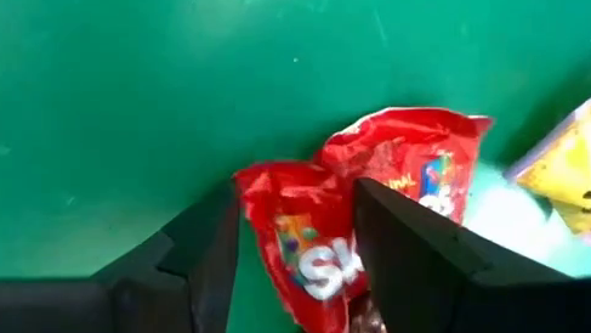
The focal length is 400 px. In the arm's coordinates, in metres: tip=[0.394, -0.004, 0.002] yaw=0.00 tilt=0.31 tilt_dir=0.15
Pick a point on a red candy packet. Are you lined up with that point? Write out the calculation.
Red candy packet: pixel (352, 208)
Spot straight below the gripper: (290, 201)
Offset right in the image ~ 0.013 m
Offset up in the image ~ 0.001 m
Image right, in the arm's axes = (cos(yaw), sin(yaw)) = (cos(0.00), sin(0.00)) = (1.000, 0.000)
Image up, in the arm's axes = (-sin(yaw), cos(yaw)) = (0.000, 1.000)
Move = offset right * image right + offset up * image up = 0.013 * (1.000, 0.000) + 0.001 * (0.000, 1.000) = (0.013, 0.001) m
Target = tip + move = (0.394, -0.004) + (0.013, 0.001) = (0.407, -0.003) m
Distance to move = sqrt(0.013**2 + 0.001**2) = 0.013 m
Lined up (within 0.02 m)? 0.013 < 0.02, so yes
